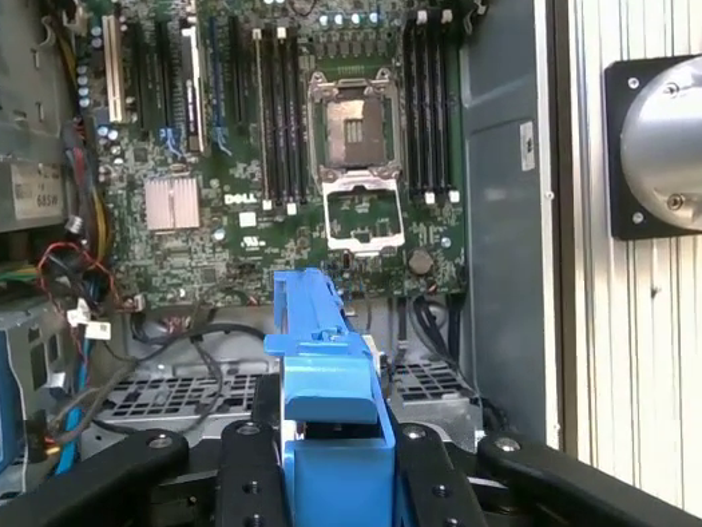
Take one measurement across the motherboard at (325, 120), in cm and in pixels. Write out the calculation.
Actual span: about 31.4 cm
Edges: (92, 134), (459, 113)
Span in pixels = sqrt((459 - 92)^2 + (134 - 113)^2) = 368 px
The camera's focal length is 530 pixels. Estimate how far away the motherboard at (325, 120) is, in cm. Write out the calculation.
Distance from the camera = focal length * actual span / span in pixels = 530 * 31.4 / 368 = 45.2 cm
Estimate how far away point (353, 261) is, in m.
0.463
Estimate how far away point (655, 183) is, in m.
0.452
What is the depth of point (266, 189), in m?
0.453
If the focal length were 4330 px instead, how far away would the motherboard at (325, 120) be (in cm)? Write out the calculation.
Distance from the camera = focal length * actual span / span in pixels = 4330 * 31.4 / 368 = 369.5 cm
